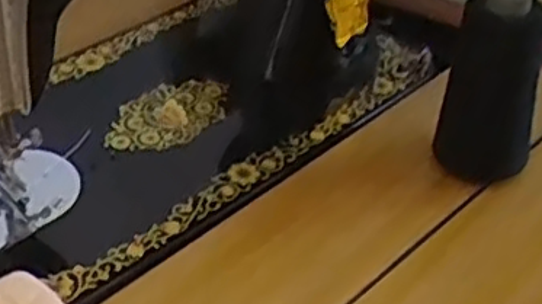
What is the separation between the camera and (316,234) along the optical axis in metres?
0.487

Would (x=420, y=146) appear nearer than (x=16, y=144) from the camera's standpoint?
No

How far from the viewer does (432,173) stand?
525mm

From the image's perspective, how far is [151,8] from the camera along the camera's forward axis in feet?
2.264

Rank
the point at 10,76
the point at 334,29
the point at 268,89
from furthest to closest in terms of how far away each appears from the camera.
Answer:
the point at 268,89 > the point at 334,29 > the point at 10,76

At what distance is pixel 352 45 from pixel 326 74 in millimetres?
29

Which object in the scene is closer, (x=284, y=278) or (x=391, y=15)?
(x=284, y=278)

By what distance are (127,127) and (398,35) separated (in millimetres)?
222

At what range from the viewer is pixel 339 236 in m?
0.492

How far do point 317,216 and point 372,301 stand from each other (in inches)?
2.86

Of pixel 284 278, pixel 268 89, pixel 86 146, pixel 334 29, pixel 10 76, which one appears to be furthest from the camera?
pixel 268 89

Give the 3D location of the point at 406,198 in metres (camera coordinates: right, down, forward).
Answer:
(0.080, 0.027, 0.513)

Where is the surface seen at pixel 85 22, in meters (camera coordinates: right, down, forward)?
(-0.153, -0.107, 0.717)

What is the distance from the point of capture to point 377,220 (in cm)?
50.4

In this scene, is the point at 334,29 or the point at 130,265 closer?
the point at 130,265

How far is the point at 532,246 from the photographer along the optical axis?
47.8 centimetres

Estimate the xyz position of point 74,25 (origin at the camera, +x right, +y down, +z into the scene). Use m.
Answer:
(-0.162, -0.105, 0.721)

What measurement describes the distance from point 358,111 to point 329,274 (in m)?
0.134

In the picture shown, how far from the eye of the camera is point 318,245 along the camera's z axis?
0.485m

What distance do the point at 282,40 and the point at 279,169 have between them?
0.357 feet

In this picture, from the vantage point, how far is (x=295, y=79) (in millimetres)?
619

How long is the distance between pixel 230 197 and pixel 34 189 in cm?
11.2

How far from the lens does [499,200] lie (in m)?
0.497
